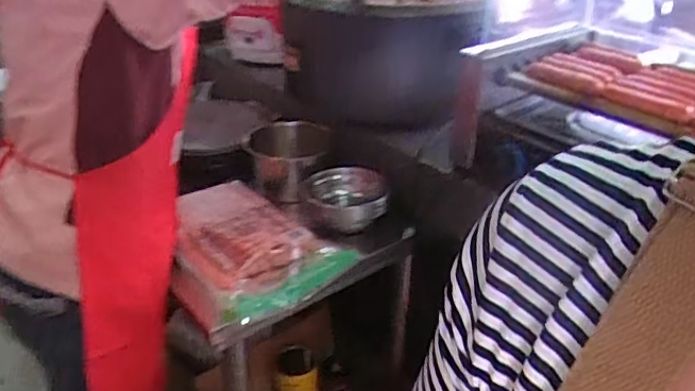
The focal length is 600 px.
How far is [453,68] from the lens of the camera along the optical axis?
1240 mm

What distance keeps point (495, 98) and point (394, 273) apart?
51.9 cm

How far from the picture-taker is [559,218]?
0.807 feet

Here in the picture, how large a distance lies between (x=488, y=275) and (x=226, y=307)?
67.2 cm

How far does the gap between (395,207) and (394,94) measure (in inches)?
10.75

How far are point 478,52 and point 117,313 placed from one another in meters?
0.691

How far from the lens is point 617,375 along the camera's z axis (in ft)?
0.705

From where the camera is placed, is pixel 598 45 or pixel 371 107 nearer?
pixel 598 45

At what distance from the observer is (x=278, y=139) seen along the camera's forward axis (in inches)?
51.80

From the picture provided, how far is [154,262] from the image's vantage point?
939mm

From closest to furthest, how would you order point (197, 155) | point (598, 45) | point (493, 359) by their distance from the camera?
point (493, 359) < point (598, 45) < point (197, 155)

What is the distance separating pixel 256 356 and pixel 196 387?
0.460 feet

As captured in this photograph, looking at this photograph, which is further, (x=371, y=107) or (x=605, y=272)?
(x=371, y=107)

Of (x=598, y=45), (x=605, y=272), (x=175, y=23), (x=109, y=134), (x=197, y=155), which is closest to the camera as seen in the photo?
(x=605, y=272)

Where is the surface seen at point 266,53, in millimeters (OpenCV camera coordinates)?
(-207, -361, 1523)

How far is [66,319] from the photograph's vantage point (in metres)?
0.915

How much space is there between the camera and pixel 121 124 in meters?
0.951

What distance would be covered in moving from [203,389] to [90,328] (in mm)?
461

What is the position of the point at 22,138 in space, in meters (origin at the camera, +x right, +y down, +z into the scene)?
(-0.485, -0.085, 0.894)

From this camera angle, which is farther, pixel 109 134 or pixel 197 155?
pixel 197 155

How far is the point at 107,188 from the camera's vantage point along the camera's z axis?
0.874m

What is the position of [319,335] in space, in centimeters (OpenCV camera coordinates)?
(-6.4, 31.9, 136.9)

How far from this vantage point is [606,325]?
22.1 cm
